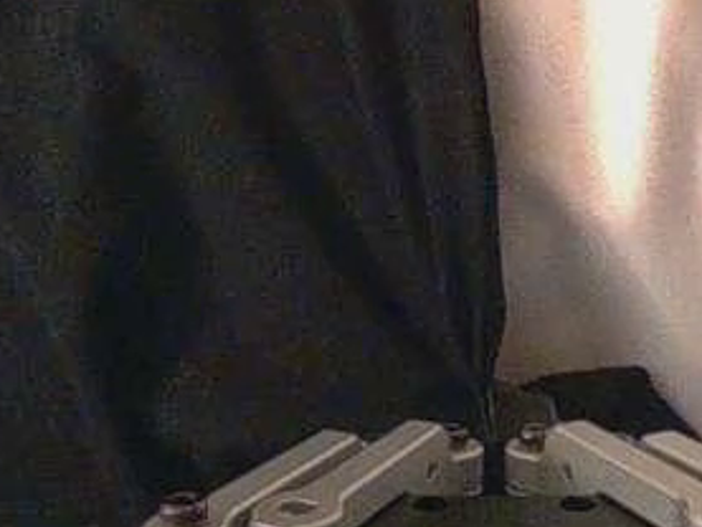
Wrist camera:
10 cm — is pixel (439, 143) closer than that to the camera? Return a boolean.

False

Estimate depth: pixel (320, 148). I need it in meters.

0.239 m.

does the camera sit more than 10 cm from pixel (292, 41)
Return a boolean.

True

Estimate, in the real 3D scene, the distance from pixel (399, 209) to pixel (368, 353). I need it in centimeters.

3.3 cm.

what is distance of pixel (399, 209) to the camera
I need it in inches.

8.8 in.

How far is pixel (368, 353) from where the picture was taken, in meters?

0.224 m.

